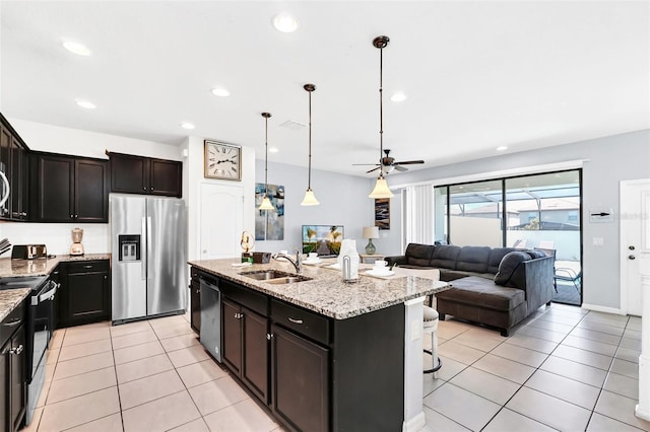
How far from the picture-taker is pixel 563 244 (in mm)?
5344

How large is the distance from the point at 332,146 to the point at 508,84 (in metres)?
2.75

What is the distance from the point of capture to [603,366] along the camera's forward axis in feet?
9.23

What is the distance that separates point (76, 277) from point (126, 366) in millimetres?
1751

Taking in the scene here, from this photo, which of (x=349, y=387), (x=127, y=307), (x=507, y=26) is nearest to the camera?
(x=349, y=387)

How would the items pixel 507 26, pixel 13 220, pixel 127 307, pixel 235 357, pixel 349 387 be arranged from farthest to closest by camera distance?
pixel 127 307 > pixel 13 220 > pixel 235 357 > pixel 507 26 > pixel 349 387

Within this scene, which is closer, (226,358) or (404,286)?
(404,286)

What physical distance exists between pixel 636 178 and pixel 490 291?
281 cm

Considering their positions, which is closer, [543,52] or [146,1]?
[146,1]

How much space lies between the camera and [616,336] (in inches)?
140

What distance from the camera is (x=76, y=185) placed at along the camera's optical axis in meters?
4.06

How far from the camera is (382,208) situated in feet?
26.1

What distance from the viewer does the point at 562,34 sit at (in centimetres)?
213

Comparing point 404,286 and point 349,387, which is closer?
point 349,387

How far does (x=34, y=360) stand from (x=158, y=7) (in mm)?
2519

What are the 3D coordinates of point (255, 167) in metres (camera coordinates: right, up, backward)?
(-1.30, 0.90, -5.61)

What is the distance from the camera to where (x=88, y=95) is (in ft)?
10.3

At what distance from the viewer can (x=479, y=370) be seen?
2744 mm

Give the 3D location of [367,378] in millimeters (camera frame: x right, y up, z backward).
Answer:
(232, -898, -1660)

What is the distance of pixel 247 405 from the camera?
7.30ft

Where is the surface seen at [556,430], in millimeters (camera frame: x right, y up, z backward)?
(1499, -1393, -1954)

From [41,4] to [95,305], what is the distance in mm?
3509

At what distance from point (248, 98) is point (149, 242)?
250 cm
